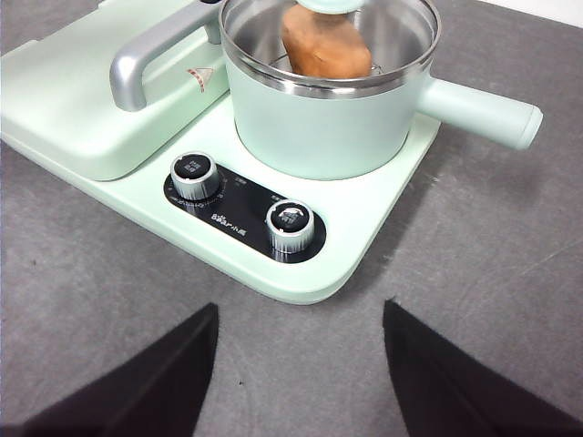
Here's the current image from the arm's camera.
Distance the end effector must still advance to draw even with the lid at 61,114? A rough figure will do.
22 centimeters

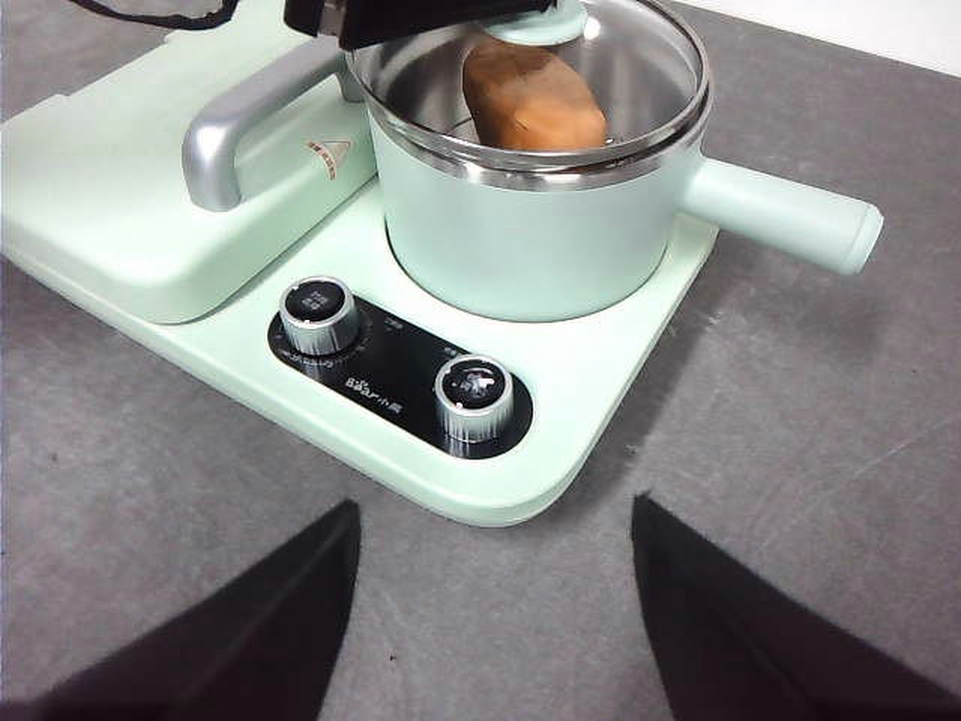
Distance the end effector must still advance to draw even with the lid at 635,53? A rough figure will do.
27 centimeters

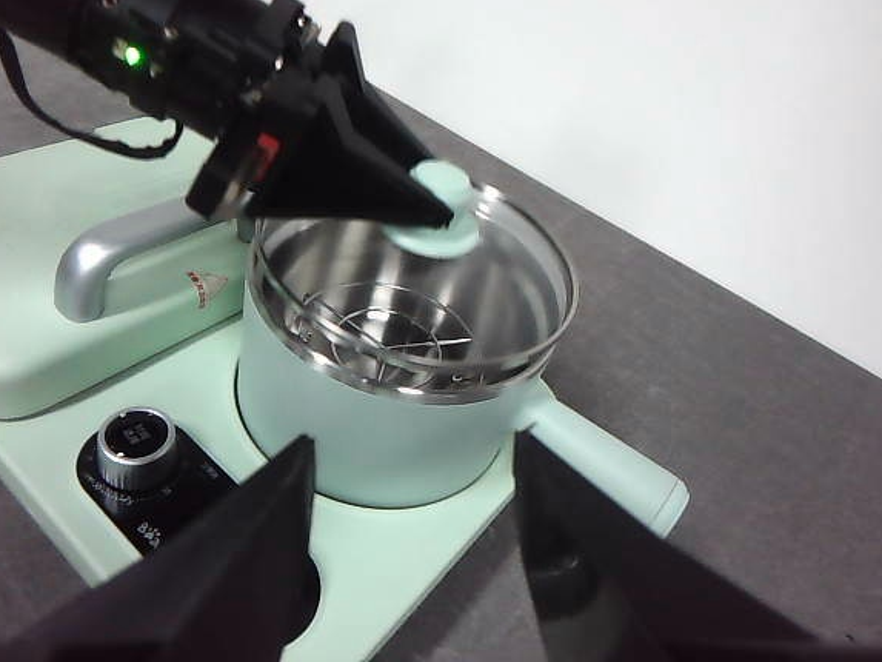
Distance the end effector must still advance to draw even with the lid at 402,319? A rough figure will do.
26 centimeters

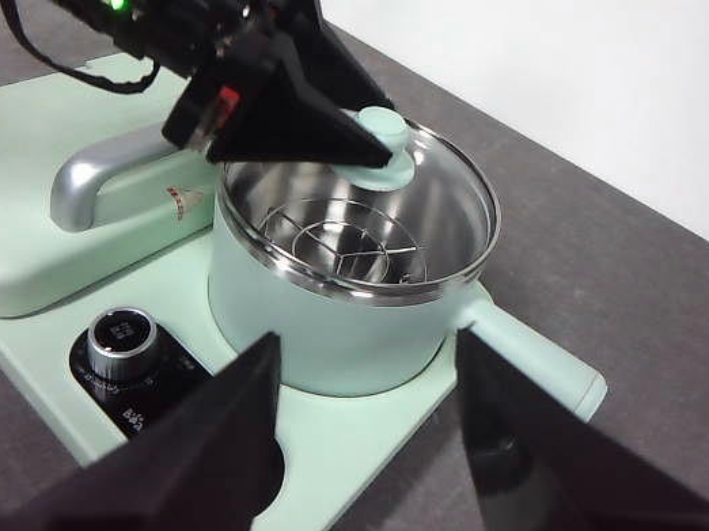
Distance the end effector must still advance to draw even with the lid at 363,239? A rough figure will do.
25 centimeters

